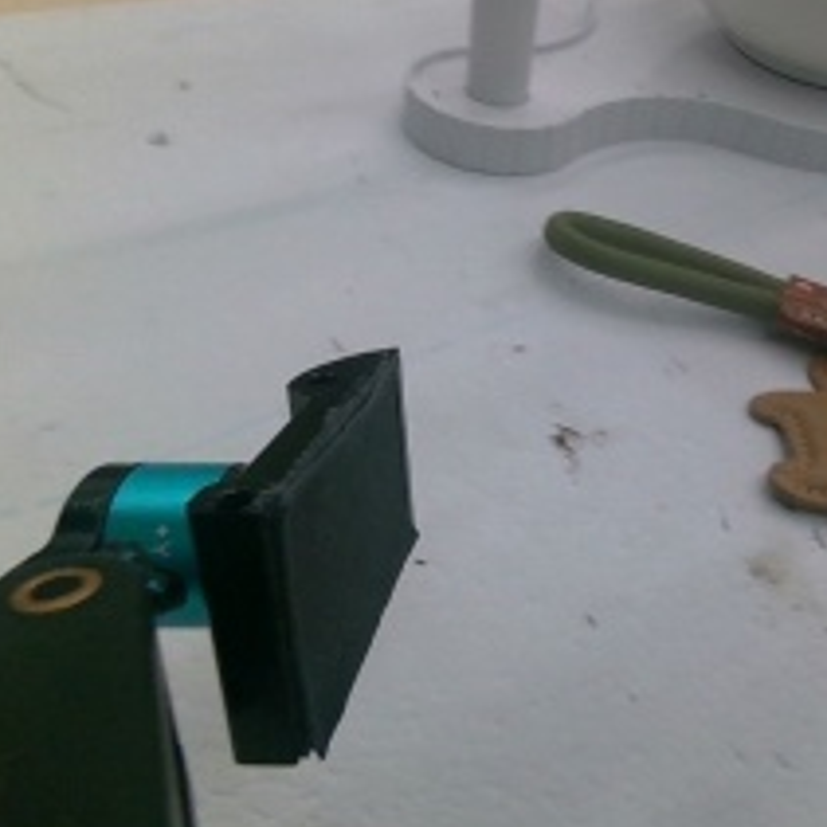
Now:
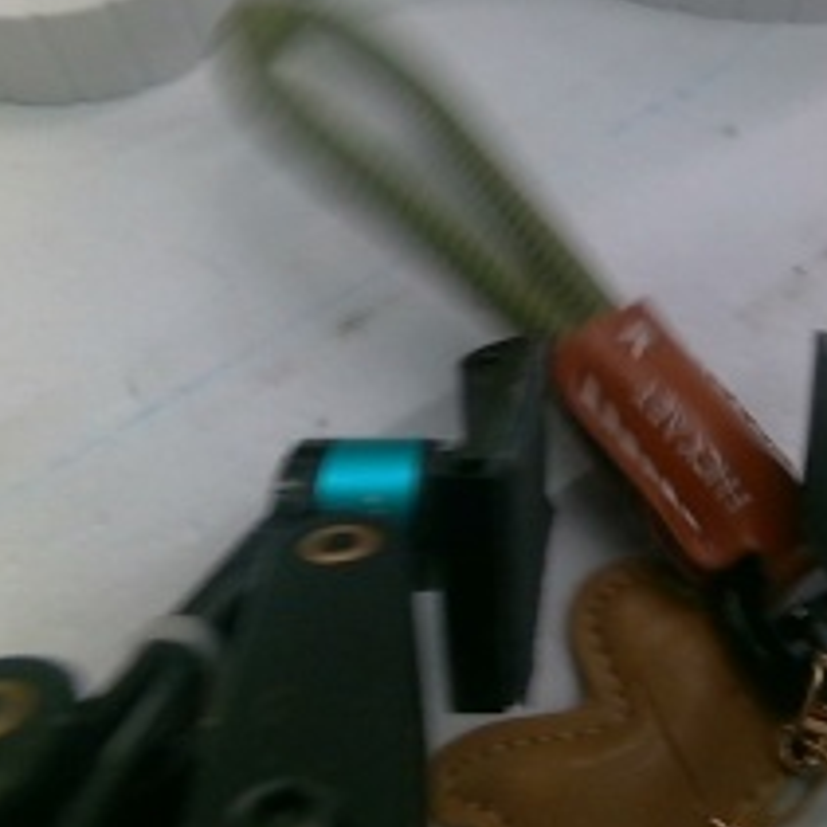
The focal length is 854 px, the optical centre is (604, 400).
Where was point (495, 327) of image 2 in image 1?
[736, 274]
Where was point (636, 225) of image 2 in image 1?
[792, 245]
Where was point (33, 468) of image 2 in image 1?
[537, 303]
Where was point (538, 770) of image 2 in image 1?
[802, 413]
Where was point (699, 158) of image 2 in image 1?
[815, 224]
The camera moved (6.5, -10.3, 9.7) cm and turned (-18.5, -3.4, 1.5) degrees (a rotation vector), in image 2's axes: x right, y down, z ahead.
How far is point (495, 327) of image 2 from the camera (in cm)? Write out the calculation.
Same point in image 1: (736, 274)
Lens distortion: small
Corrected for the turn = (736, 274) rotated by (18.5, 3.4, -1.5) degrees = (799, -41)
Parallax in y = -41 - 327 = -368 px
Pixels from centre = -41 - 400 = -441 px
Depth = (focal length * move down - pixels from centre * move ahead) / parallax = (854 * (-10.3) - (-441) * 9.7) / (-368) = (-8796.2 - (-4277.7)) / (-368) = -4518.5 / (-368) = 12.3 cm
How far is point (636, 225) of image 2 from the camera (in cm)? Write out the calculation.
Same point in image 1: (792, 245)
Lens distortion: small
Corrected for the turn = (792, 245) rotated by (18.5, 3.4, -1.5) degrees = (865, -81)
Parallax in y = -81 - 225 = -306 px
Pixels from centre = -81 - 400 = -481 px
Depth = (focal length * move down - pixels from centre * move ahead) / parallax = (854 * (-10.3) - (-481) * 9.7) / (-306) = (-8796.2 - (-4665.7)) / (-306) = -4130.5 / (-306) = 13.5 cm
